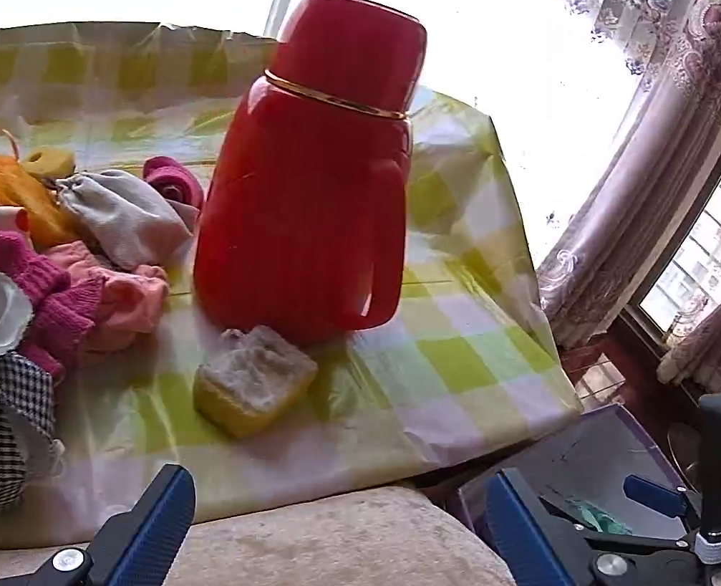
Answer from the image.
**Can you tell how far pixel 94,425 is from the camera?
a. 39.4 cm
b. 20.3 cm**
b

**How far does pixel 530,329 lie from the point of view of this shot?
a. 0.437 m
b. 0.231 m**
a

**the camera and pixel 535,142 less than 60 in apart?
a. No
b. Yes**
b

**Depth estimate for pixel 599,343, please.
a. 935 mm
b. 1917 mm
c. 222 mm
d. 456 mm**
b

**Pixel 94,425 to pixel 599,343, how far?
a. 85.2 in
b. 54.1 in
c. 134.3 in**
a

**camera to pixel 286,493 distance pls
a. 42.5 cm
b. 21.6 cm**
b

